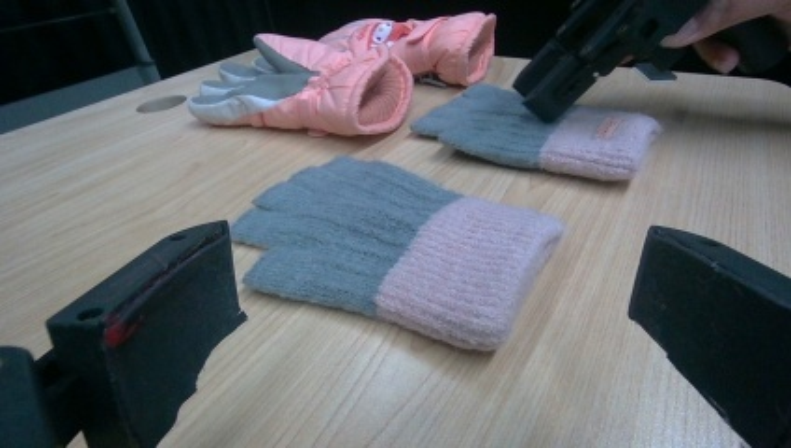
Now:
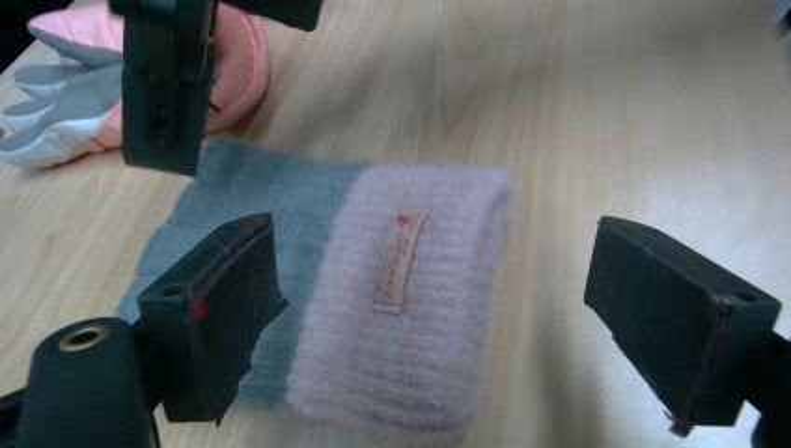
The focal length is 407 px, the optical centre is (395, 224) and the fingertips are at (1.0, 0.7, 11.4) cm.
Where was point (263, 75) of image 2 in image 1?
[400, 117]
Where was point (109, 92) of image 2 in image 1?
[289, 88]
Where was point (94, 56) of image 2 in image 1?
[287, 66]
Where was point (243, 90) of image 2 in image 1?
[382, 119]
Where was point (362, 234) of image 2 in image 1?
[449, 228]
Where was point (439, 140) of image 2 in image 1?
[522, 192]
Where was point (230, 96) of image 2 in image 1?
[372, 119]
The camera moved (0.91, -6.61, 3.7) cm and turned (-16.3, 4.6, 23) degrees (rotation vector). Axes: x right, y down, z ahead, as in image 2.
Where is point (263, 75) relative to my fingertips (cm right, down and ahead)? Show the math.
In image 1: (400, 117)
Lens distortion: small
Corrected for the turn = (400, 117) rotated by (16.3, -4.6, -23) degrees = (293, -4)
Shift in y = -4 - 75 = -79 px
Pixels from centre = -4 - 224 = -228 px
Depth = (focal length * move down - pixels from centre * move ahead) / shift = (407 * (-6.61) - (-228) * 3.7) / (-79) = (-2690.27 - (-843.6)) / (-79) = -1846.67 / (-79) = 23.4 cm
Right of the camera = (x - centre x) * depth / focal length = (263 - 395) * 23.4 / 407 = -7.6 cm
Down from the camera = (y - centre y) * depth / focal length = (75 - 224) * 23.4 / 407 = -8.6 cm
Offset = (right, down, depth) - fingertips = (-7.6, -8.6, 23.4) - (1.0, 0.7, 11.4) = (-8.6, -9.3, 12.0) cm
Is that point where the fingertips would close? no
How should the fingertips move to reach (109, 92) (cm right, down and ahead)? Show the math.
In image 1: (289, 88)
Lens distortion: small
Corrected for the turn = (289, 88) rotated by (16.3, -4.6, -23) degrees = (159, 11)
Shift in y = 11 - 92 = -81 px
Pixels from centre = 11 - 224 = -213 px
Depth = (focal length * move down - pixels from centre * move ahead) / shift = (407 * (-6.61) - (-213) * 3.7) / (-81) = (-2690.27 - (-788.1)) / (-81) = -1902.17 / (-81) = 23.5 cm
Right of the camera ≈ -16.8 cm
Down from the camera ≈ -7.7 cm
Offset = (right, down, depth) - fingertips = (-16.8, -7.7, 23.5) - (1.0, 0.7, 11.4) = (-17.8, -8.4, 12.1) cm
Is that point where the fingertips would close? no
